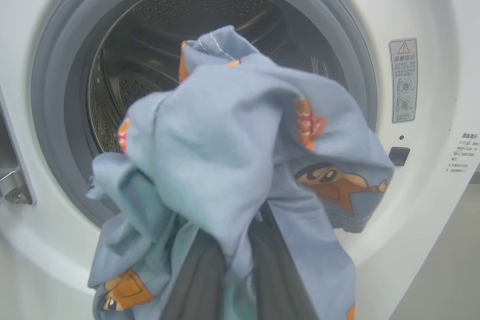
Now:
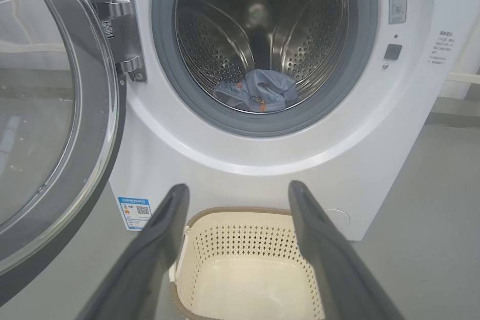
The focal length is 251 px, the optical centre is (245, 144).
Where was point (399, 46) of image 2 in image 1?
[406, 150]
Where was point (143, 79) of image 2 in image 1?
[27, 200]
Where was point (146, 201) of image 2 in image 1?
out of view
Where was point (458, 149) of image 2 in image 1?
hidden
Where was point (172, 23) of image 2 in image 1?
[69, 121]
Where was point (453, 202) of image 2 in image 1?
[451, 287]
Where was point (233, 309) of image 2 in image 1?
out of view
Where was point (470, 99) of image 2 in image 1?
hidden
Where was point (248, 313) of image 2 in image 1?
out of view
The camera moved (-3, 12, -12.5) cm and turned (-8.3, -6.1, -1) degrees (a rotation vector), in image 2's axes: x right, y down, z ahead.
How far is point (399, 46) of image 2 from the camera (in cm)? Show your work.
Same point in image 1: (406, 150)
Lens distortion: small
Without the rotation = (406, 150) rotated by (8.3, 6.1, 1) degrees = (448, 116)
Shift in y = 116 - 46 = 70 px
Pixels from centre = 116 - 144 = -28 px
Depth = (focal length * move down - pixels from centre * move ahead) / shift = (251 * 12 - (-28) * (-12.5)) / 70 = (3012 - 350) / 70 = 2662 / 70 = 38.0 cm
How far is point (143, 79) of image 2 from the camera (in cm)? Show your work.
Same point in image 1: (27, 200)
Lens distortion: too large to triangulate
Estimated depth: about 39.8 cm
